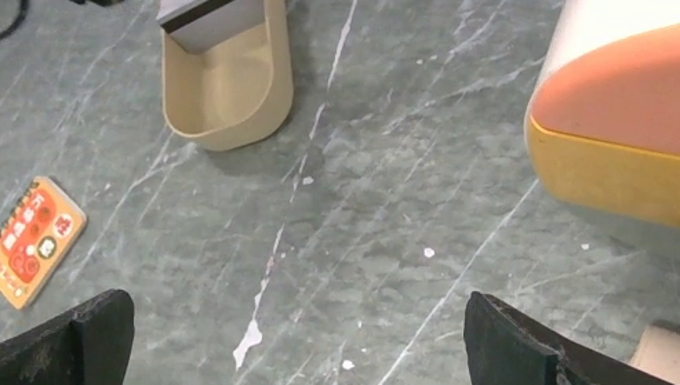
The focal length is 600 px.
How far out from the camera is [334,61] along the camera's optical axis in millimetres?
486

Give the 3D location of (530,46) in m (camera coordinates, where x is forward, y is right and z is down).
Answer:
(0.425, 0.131, -0.100)

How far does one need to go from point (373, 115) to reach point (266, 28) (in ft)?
0.35

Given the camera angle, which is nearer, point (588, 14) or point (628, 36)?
point (628, 36)

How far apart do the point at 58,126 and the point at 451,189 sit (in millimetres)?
406

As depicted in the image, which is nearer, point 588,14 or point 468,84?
point 588,14

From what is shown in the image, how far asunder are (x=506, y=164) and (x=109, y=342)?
325 millimetres

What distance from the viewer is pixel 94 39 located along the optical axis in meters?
0.61

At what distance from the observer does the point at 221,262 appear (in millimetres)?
471

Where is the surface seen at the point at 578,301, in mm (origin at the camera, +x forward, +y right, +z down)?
(364, 145, 66)

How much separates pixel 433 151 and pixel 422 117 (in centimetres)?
2.8

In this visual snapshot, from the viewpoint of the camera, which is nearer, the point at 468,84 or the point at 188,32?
the point at 468,84

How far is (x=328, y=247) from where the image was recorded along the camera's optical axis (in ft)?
1.44

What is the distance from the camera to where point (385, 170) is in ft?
1.44

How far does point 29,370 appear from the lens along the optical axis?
0.310 ft

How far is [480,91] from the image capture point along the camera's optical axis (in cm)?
42.9

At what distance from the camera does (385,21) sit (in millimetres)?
478

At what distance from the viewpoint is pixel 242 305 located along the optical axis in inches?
17.83

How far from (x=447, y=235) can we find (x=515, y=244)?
45mm

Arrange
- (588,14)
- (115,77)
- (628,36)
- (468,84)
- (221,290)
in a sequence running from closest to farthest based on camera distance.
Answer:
(628,36)
(588,14)
(468,84)
(221,290)
(115,77)

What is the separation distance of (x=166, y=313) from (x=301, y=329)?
12.4 cm

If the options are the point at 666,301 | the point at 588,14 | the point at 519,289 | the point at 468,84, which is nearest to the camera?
the point at 588,14

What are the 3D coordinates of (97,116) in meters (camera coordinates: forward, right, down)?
(0.575, -0.235, -0.073)
